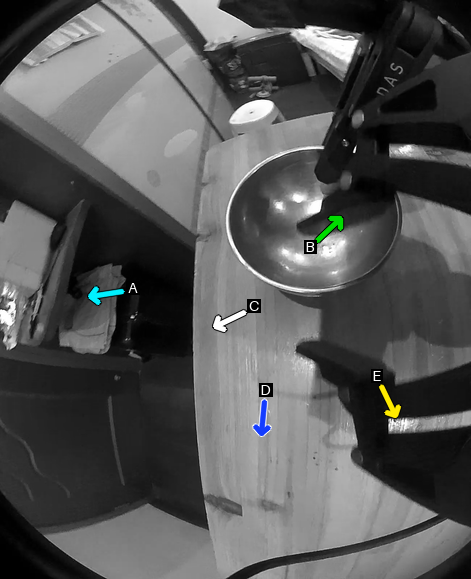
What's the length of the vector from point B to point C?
14.1cm
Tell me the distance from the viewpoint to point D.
15.1cm
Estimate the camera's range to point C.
19.3cm
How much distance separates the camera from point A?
60.2cm
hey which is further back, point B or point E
Point B
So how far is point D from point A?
69.6cm
